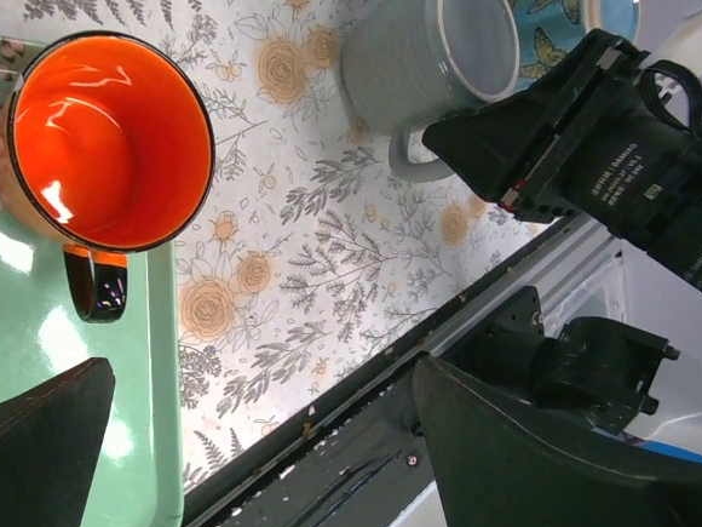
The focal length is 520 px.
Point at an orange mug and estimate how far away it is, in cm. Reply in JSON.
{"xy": [102, 154], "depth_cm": 28.8}
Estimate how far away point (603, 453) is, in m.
0.08
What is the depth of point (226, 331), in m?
0.36
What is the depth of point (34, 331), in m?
0.28
